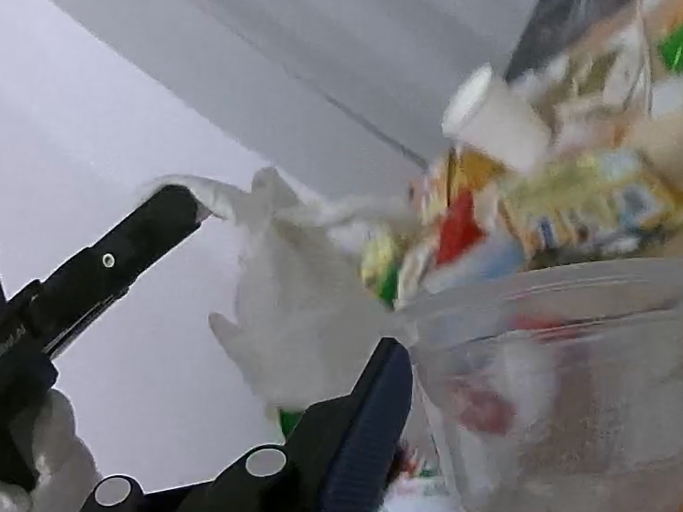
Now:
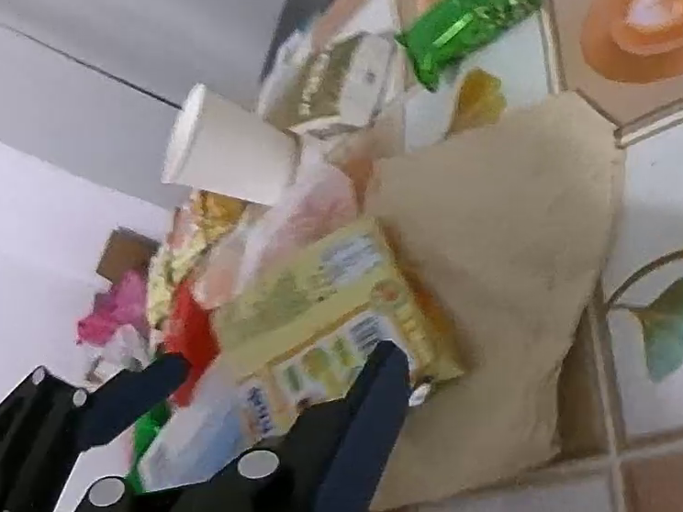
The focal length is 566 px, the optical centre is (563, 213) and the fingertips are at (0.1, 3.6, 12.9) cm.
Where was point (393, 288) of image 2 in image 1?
[648, 176]
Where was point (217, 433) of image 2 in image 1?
[492, 263]
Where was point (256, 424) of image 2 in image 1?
[540, 243]
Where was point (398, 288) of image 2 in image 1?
[651, 177]
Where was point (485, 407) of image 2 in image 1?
out of view
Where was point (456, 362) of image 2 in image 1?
out of view
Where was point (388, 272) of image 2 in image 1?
[644, 170]
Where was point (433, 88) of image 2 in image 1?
[679, 75]
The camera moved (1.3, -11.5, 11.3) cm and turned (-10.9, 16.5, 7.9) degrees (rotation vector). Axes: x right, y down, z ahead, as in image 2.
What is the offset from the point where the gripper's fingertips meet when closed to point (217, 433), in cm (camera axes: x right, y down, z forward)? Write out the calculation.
Same point in image 1: (492, 263)
Lens distortion: too large to triangulate
Depth ~ 19.8 cm
Right of the camera ~ -15.0 cm
Down from the camera ~ 9.6 cm
Offset = (right, down, depth) - fingertips = (-15.0, 9.6, 19.8) - (0.1, 3.6, 12.9) = (-15.1, 6.0, 6.9) cm
Between the fingers? no
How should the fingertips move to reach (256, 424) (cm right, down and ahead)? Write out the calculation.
Same point in image 1: (540, 243)
Lens distortion: too large to triangulate
Depth ~ 19.0 cm
Right of the camera ~ -12.2 cm
Down from the camera ~ 8.4 cm
Offset = (right, down, depth) - fingertips = (-12.2, 8.4, 19.0) - (0.1, 3.6, 12.9) = (-12.3, 4.8, 6.1) cm
Between the fingers? no
